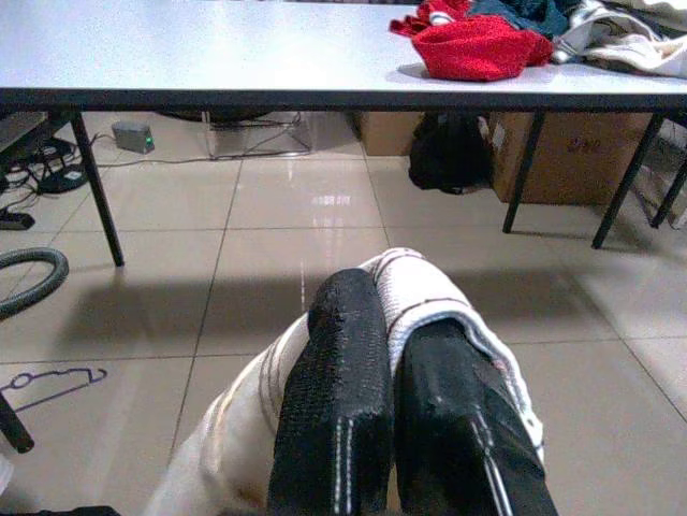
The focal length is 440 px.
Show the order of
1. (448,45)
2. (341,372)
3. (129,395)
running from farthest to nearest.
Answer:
(129,395), (448,45), (341,372)

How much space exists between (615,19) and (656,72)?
82mm

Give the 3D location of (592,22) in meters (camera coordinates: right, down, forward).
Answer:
(0.305, -0.297, 0.544)

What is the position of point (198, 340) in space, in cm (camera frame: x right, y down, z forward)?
(-36.8, 19.7, 107.4)

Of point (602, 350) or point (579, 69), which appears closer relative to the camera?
point (579, 69)

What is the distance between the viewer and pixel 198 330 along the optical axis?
1.098 m

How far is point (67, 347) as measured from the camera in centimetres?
104.2

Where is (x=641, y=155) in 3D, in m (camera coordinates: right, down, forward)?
(0.836, -0.298, 1.242)

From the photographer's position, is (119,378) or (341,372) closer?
(341,372)

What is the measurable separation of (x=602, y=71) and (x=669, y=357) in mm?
850

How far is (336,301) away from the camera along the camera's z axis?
0.077 metres

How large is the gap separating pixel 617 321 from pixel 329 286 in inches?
51.11

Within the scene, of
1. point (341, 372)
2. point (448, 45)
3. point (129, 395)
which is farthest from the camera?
point (129, 395)

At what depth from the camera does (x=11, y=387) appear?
95.9cm

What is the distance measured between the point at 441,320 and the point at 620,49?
635 mm

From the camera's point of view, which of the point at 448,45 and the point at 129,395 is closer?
the point at 448,45

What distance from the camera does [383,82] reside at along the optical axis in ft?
1.547

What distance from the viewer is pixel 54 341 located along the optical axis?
105.4cm

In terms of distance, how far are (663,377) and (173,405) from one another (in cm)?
112.1

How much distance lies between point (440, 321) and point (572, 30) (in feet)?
2.043

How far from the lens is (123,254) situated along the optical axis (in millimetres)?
1307

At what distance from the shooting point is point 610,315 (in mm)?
1177

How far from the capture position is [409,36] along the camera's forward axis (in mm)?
691
